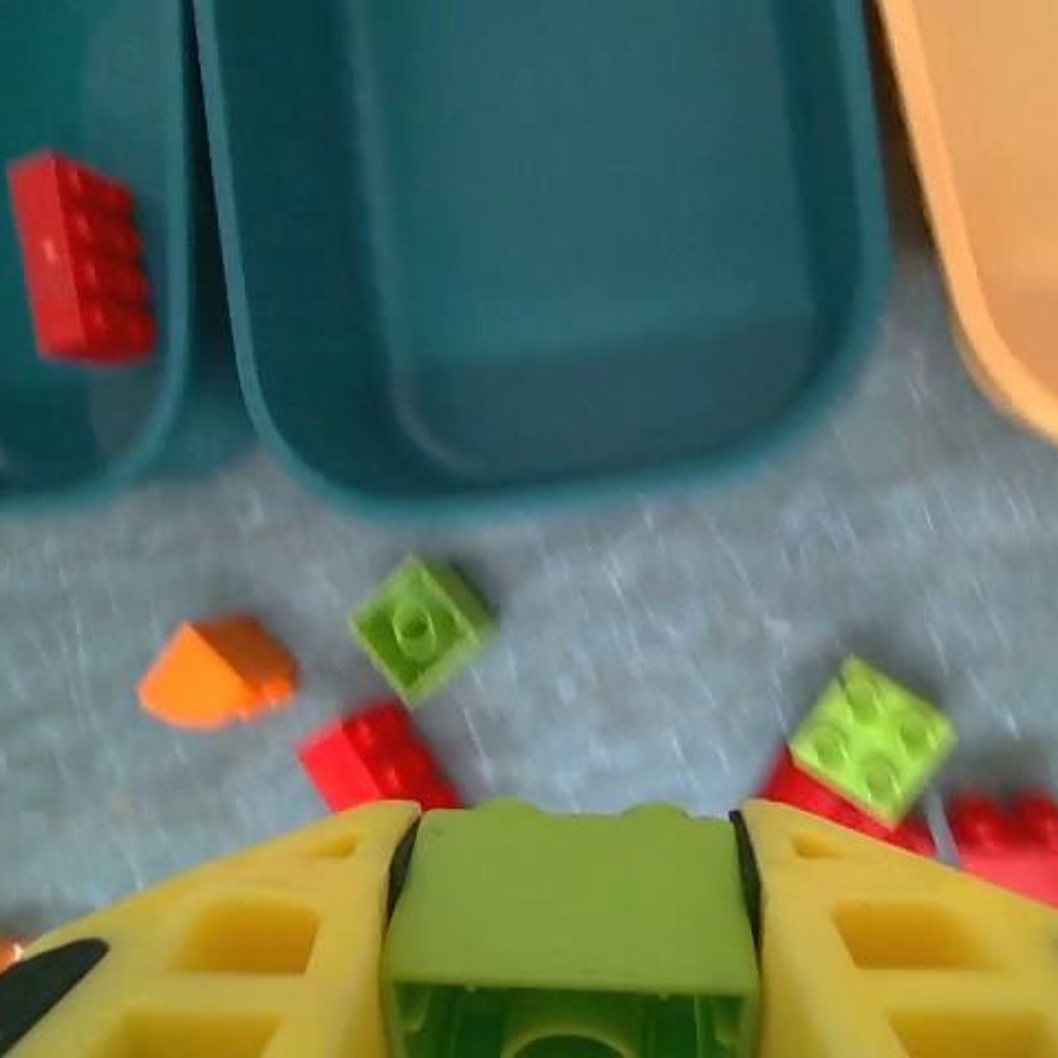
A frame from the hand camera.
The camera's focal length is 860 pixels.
Pushing the orange curved lego at (221, 671) away from the square green brick at (871, 739): right or left, camera view?
left

If a laser pointer held at the green lego at (422, 627) put its dot on the square green brick at (871, 739), in which direction across the image was it shining, right or left?
right

If the green lego at (422, 627) drifted to the left in the image, would it gain clearance from the orange curved lego at (221, 671)?
no

